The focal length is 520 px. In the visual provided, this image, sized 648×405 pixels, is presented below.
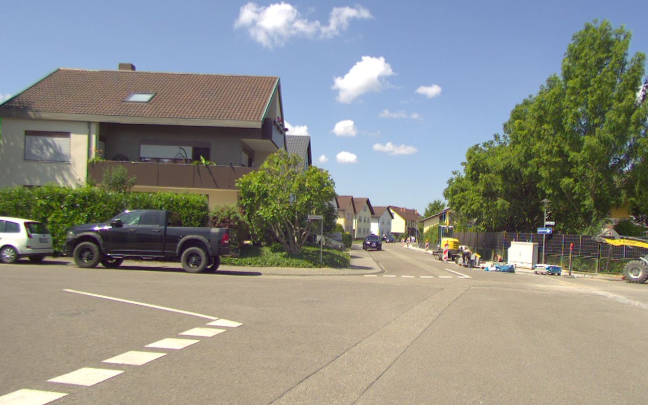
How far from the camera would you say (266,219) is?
21.7 m

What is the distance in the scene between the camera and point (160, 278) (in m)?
13.9

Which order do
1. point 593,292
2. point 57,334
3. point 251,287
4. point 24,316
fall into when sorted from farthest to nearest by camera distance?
point 593,292 > point 251,287 > point 24,316 > point 57,334

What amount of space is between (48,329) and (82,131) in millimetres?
23038

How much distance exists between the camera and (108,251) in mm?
17452

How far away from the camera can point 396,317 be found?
29.0 ft

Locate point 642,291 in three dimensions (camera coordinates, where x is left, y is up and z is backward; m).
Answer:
(-10.05, -2.70, -15.72)

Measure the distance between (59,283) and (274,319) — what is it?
6.57 m

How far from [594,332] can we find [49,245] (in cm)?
1860

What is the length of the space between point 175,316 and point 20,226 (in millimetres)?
13135

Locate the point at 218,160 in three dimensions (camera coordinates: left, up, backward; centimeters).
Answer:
(569, 213, -2858)

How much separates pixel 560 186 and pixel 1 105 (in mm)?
32179

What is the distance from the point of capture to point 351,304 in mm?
10219

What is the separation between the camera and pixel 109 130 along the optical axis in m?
29.0

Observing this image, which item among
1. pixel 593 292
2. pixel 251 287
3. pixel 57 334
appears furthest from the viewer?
pixel 593 292

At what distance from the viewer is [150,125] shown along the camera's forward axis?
28949 millimetres

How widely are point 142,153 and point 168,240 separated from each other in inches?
515

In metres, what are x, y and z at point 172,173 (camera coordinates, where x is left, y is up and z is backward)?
(7.70, 1.39, -26.87)

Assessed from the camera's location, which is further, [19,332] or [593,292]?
[593,292]

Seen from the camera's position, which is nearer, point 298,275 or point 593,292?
point 593,292

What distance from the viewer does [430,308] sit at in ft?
32.8

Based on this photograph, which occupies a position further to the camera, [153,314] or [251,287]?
[251,287]

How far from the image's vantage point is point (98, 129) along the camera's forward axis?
28.2m
